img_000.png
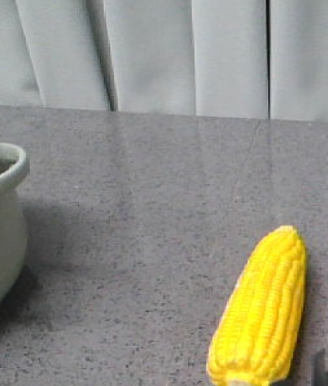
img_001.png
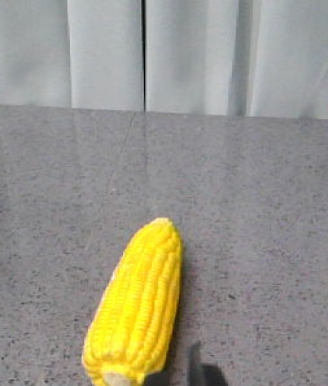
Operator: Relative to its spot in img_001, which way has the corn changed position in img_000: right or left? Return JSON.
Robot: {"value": "right"}
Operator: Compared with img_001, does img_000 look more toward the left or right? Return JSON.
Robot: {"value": "left"}
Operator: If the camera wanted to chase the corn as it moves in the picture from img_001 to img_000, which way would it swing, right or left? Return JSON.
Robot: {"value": "right"}
